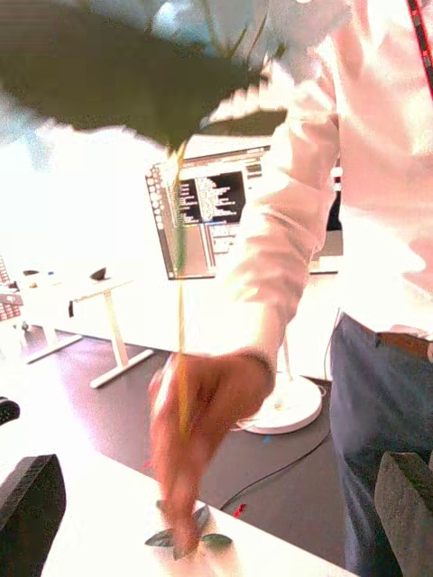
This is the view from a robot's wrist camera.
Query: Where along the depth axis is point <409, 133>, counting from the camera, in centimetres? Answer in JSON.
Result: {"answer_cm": 42.0}
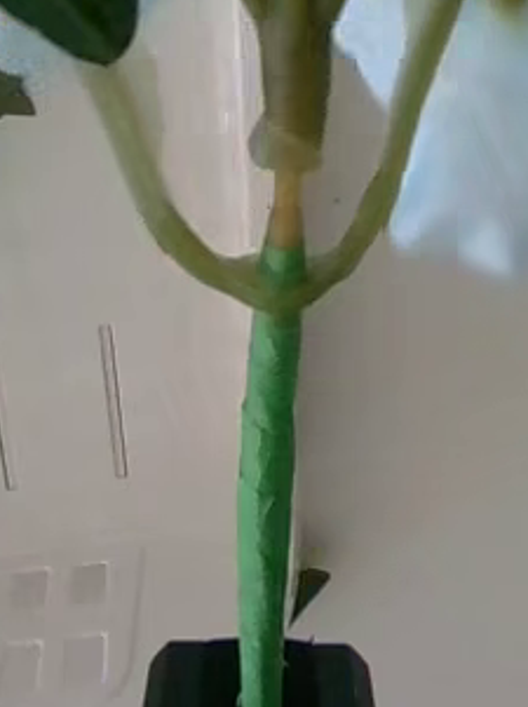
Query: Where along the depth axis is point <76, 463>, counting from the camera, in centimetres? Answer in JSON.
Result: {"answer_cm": 41.0}
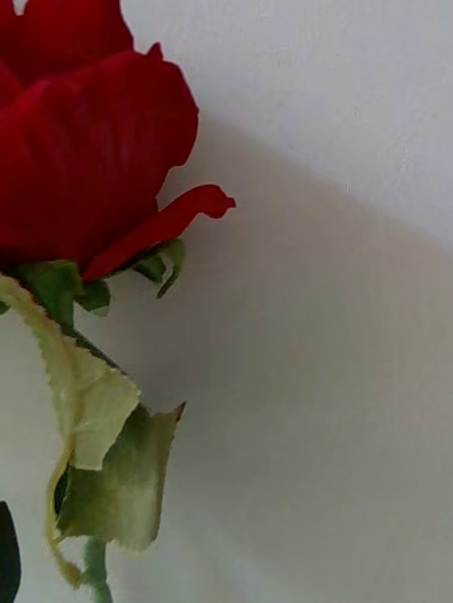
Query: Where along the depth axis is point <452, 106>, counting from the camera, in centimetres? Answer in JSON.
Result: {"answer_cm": 15.4}
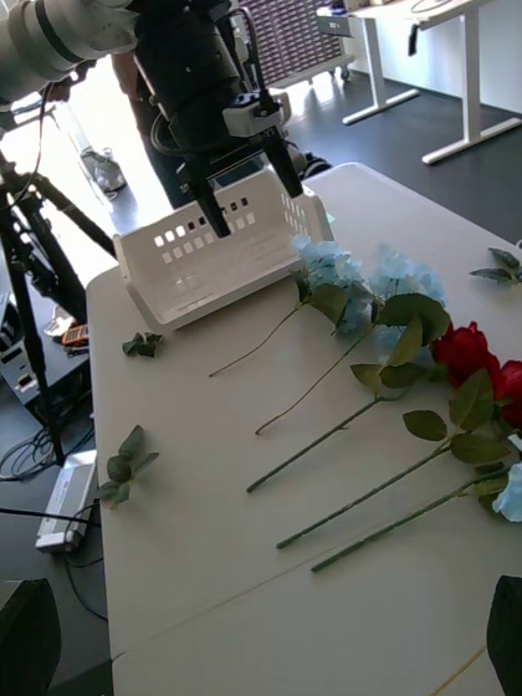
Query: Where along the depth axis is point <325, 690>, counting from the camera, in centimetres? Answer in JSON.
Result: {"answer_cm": 41.1}
